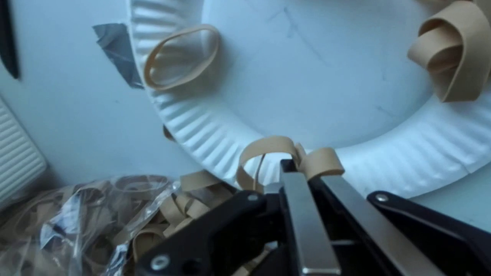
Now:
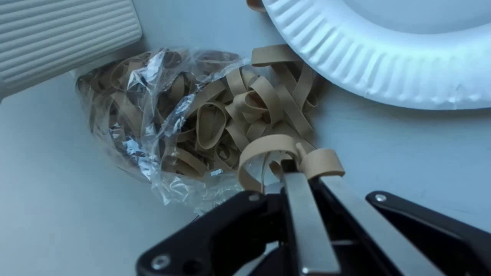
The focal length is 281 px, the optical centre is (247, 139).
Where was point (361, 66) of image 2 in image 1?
hidden
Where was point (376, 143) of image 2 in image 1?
hidden
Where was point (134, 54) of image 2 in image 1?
[41, 186]
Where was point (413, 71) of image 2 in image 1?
hidden
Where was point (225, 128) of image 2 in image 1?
hidden
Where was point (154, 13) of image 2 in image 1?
[60, 144]
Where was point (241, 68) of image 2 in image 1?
[172, 194]
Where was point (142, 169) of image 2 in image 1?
out of view
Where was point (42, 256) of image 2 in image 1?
out of view
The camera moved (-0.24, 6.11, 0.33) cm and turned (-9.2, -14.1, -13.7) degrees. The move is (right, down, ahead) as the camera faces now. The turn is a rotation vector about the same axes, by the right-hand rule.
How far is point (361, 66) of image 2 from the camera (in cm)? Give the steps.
Match in image 1: hidden, so can't triangulate
Depth ≈ 19.6 cm
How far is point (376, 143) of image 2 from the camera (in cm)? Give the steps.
Match in image 1: hidden, so can't triangulate
Depth ≈ 23.0 cm
